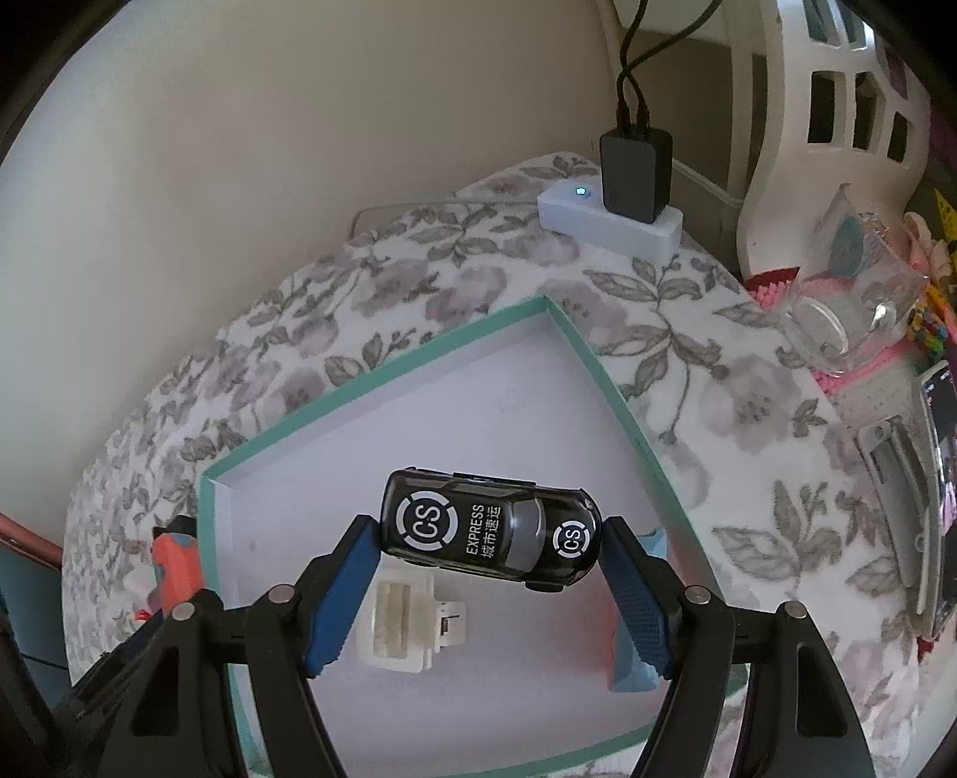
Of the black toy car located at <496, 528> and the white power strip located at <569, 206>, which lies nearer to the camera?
the black toy car
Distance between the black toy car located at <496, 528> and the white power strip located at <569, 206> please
about 10.2 inches
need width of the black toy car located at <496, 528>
about 1.2 inches
